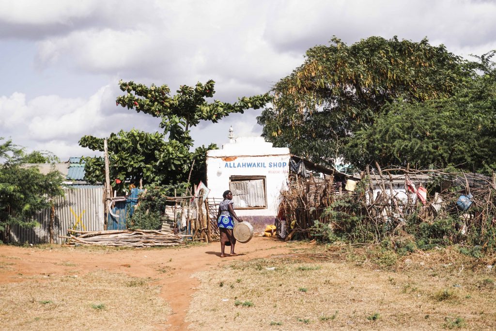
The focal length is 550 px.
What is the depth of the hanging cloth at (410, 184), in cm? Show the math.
Edge pixels: (405, 181), (415, 193)
Real size ≈ 38.8 cm
Size in pixels = √((415 - 405)² + (193 - 181)²) = 16 px
Depth = focal length · real size / size in pixels = 550 · 38.8 / 16 = 1333.8 cm
